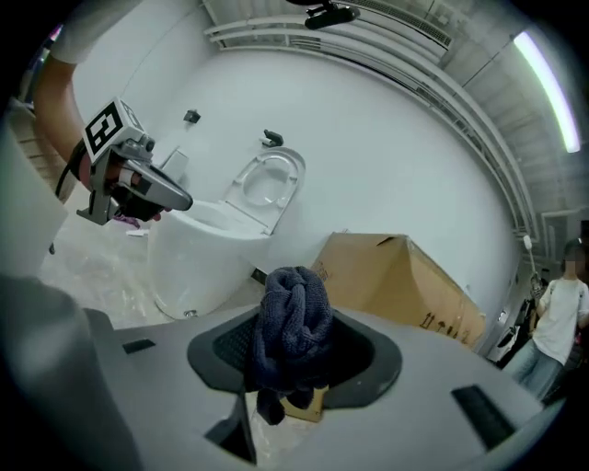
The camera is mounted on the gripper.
Depth of the spot at (312, 242) from the viewer? Tell me briefly.
Answer:
It's about 103.0cm away.
Of the spot at (199, 172) and the spot at (323, 277), which has the smaller depth? Tell me briefly.
Answer:
Looks like the spot at (323, 277).
So how far away from us is the spot at (412, 194) in this picture? Tell me briefly.
Answer:
Looks like 92.8cm.
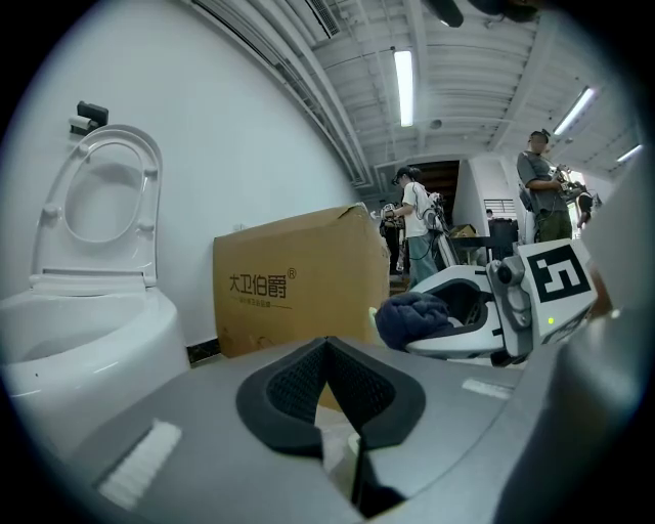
Depth of the spot at (313, 195) from the viewer? Tell me briefly.
Answer:
It's about 175.0cm away.
Of the spot at (239, 128) and the cloth at (413, 316), which has the smaller depth? Tell me briefly.
Answer:
Looks like the cloth at (413, 316).
So how far away from us is the spot at (453, 237) in this picture? Tell me briefly.
Answer:
Looks like 189.6cm.
